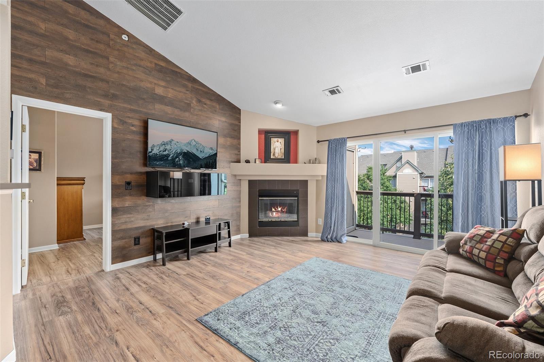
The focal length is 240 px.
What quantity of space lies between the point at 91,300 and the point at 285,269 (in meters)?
2.17

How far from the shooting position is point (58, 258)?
3662 millimetres

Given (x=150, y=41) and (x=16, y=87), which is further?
(x=150, y=41)

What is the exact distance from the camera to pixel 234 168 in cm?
482

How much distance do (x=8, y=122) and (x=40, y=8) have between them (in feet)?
6.45

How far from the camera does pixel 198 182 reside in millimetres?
3953

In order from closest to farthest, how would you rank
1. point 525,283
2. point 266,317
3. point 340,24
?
1. point 525,283
2. point 266,317
3. point 340,24

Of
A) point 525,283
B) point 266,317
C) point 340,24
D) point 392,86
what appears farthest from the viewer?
point 392,86

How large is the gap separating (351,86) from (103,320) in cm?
401

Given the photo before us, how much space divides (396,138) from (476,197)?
5.09 feet

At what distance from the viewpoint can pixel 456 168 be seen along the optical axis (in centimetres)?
360

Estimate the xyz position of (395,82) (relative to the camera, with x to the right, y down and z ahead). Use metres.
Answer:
(1.71, -1.37, 3.33)

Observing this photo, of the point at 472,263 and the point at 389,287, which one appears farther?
the point at 389,287

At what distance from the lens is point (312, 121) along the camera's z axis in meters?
5.07

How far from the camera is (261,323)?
2.04m

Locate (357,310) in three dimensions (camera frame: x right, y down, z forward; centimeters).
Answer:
(80, 121, 225)

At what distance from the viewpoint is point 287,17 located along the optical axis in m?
2.56

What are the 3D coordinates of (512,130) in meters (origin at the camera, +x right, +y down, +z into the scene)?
(3.18, -0.67, 3.18)

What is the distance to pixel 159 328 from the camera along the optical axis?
6.48 ft

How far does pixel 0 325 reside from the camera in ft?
4.97

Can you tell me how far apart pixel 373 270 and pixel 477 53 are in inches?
111

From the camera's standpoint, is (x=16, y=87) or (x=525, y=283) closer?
(x=525, y=283)

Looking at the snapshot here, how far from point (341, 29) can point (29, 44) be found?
3392 mm
